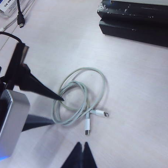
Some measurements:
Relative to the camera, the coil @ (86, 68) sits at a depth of 30.8 cm.
